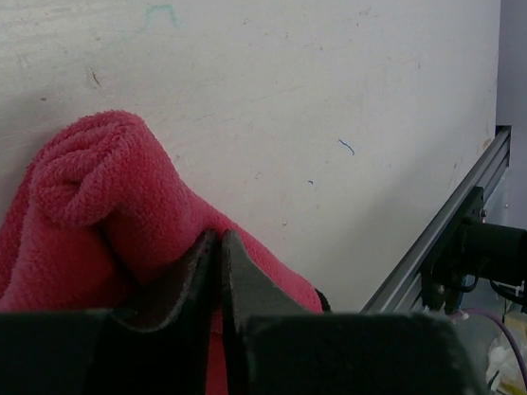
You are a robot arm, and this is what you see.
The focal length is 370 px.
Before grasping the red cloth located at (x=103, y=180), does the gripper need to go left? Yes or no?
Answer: yes
